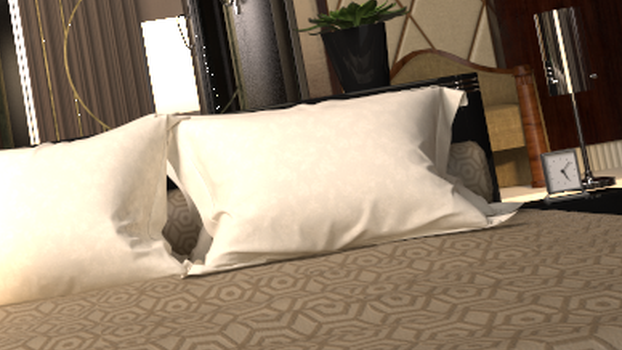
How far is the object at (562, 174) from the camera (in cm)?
291.6
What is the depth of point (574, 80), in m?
3.01
